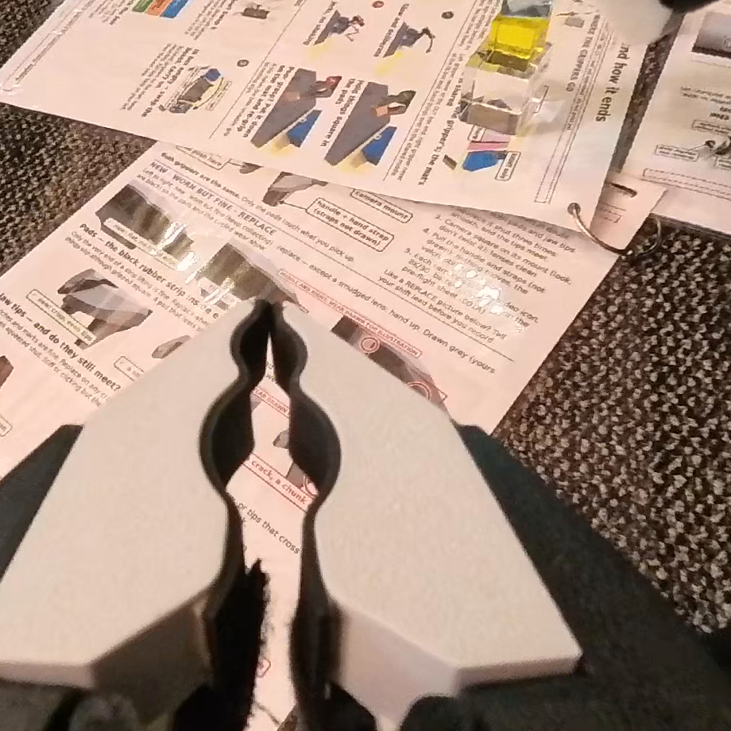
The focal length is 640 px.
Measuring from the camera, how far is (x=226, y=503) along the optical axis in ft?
0.27

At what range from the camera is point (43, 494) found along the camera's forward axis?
0.08m

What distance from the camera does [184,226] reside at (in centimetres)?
37.8

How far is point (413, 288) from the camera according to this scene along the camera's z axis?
0.35 m

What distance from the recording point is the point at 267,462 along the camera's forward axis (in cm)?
30.4

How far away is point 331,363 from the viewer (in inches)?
4.41

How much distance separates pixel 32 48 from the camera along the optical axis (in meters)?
0.47

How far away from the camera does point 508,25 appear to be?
0.37m

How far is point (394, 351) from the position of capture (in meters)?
0.34
